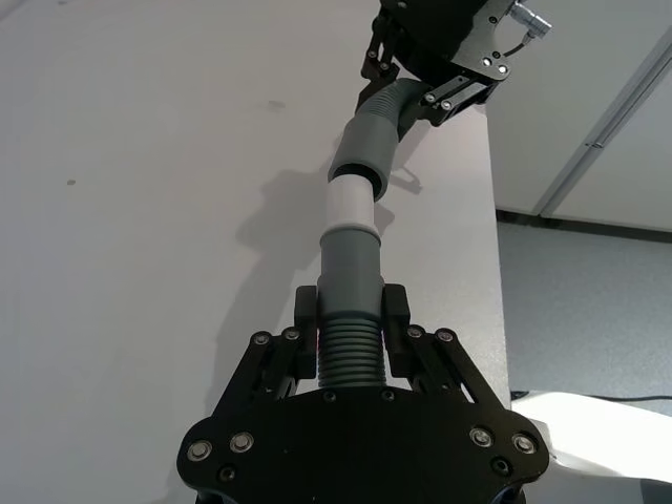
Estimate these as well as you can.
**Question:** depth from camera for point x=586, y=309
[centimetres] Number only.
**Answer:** 152

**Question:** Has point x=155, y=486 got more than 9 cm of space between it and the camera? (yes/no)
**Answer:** Yes.

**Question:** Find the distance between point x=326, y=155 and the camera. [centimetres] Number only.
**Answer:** 36

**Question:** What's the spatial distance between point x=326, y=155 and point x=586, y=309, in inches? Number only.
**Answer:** 60

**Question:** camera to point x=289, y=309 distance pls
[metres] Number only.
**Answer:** 0.26

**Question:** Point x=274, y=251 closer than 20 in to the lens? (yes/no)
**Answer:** Yes.

